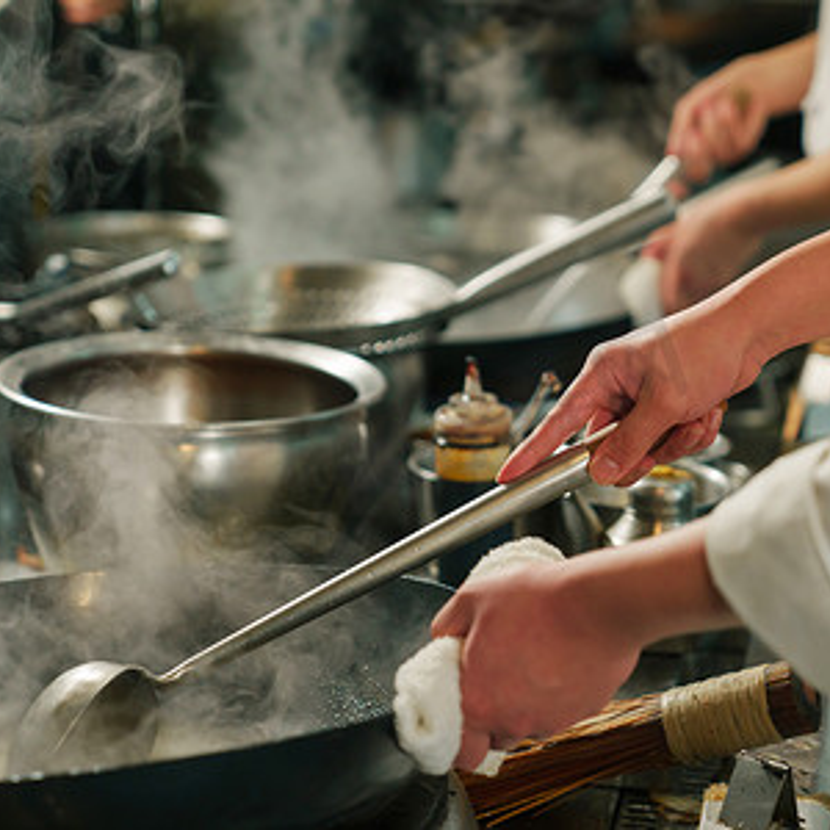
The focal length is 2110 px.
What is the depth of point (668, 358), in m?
1.334
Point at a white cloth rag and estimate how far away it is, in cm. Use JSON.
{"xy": [441, 676], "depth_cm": 108.9}
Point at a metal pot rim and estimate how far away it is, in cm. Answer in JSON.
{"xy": [189, 344], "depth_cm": 162.2}
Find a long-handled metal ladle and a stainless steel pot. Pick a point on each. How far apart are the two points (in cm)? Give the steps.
Long-handled metal ladle: at (131, 693), depth ≈ 125.8 cm
Stainless steel pot: at (183, 444), depth ≈ 140.8 cm
Difference in the image plane ≈ 14.7 cm
Depth difference = 140.8 − 125.8 = 15.0 cm
Straight-line distance = √(difference in the image plane² + depth difference²) = √(14.7² + 15.0²) = 21.0 cm
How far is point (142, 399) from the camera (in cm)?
160.9
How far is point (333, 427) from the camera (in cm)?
146.5
